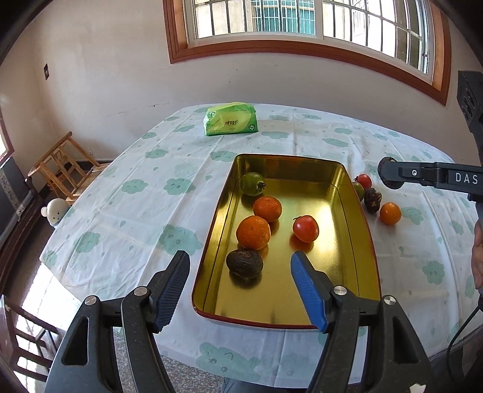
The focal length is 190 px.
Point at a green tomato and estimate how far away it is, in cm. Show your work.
Location: (252, 183)
Edge pixels: (240, 184), (265, 184)
Apparent size = 265 - 240 = 25 px
Physical size ≈ 3.7 cm
Depth = focal length * physical size / apparent size = 190 * 3.7 / 25 = 28.1 cm
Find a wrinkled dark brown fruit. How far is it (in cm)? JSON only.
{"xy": [244, 262], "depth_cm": 17.9}
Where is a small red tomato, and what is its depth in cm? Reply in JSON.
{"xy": [363, 179], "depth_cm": 27.3}
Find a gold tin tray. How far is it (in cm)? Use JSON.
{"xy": [316, 187], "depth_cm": 29.4}
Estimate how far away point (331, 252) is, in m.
0.212
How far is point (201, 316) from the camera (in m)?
0.169
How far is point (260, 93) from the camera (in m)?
0.782
